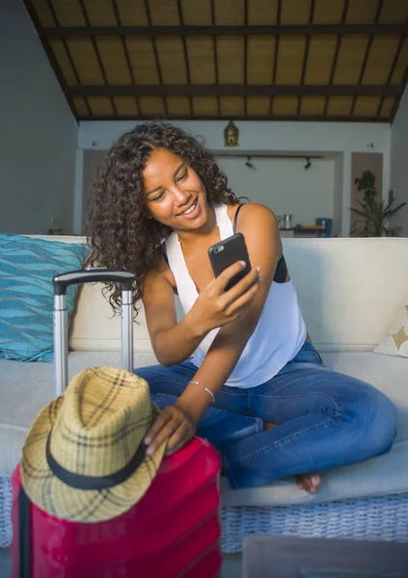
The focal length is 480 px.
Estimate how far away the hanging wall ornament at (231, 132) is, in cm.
654.7
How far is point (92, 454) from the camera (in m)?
0.591
